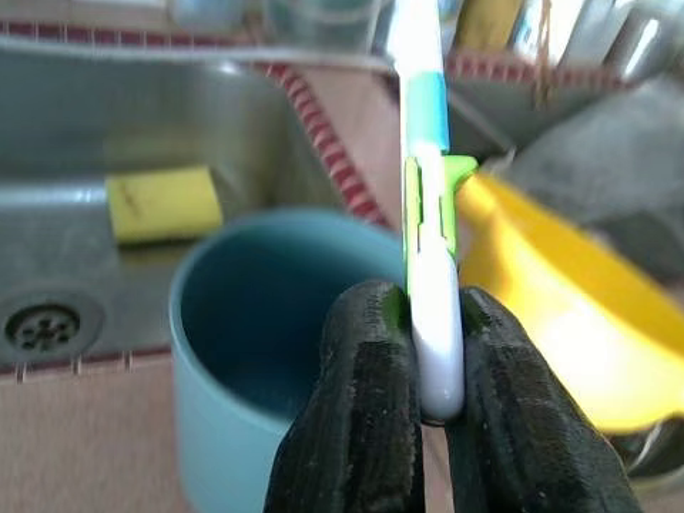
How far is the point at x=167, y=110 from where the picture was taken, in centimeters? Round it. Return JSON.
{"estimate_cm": 50}
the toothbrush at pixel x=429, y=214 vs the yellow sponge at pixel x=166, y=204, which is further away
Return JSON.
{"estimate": "yellow sponge"}
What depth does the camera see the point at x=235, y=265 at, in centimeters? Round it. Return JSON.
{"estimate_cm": 18}
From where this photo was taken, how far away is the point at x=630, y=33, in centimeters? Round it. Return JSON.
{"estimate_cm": 64}
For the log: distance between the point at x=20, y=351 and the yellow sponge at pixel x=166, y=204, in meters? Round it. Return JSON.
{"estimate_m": 0.17}
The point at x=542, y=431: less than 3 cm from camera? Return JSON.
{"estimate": false}
